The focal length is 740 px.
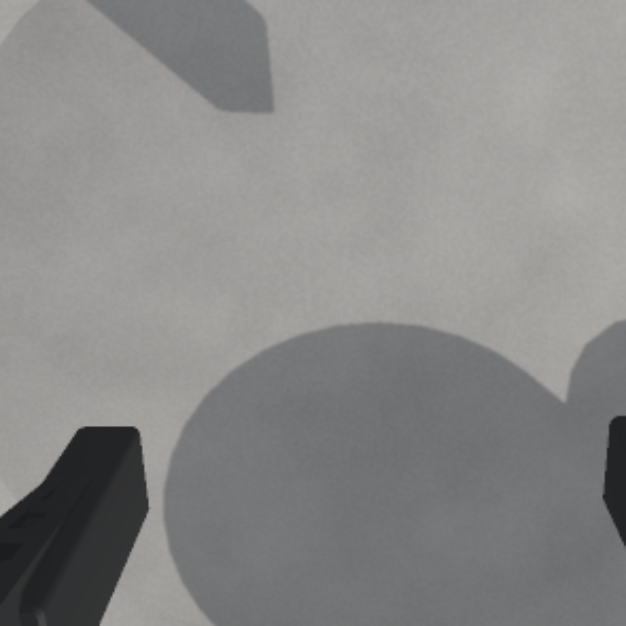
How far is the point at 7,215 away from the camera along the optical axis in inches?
5.54

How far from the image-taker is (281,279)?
0.458 feet

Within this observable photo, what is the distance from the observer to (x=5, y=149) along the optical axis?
136 mm

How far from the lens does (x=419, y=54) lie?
0.121 m

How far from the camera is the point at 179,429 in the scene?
155mm

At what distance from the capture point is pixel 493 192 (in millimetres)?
129

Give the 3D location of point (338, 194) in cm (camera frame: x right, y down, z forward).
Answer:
(0.5, -2.2, 13.2)

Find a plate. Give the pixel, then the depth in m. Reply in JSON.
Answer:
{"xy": [387, 166], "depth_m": 0.129}

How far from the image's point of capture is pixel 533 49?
118 millimetres

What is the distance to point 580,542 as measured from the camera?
155mm

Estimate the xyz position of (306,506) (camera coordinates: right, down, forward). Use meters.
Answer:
(-0.001, 0.039, 0.158)
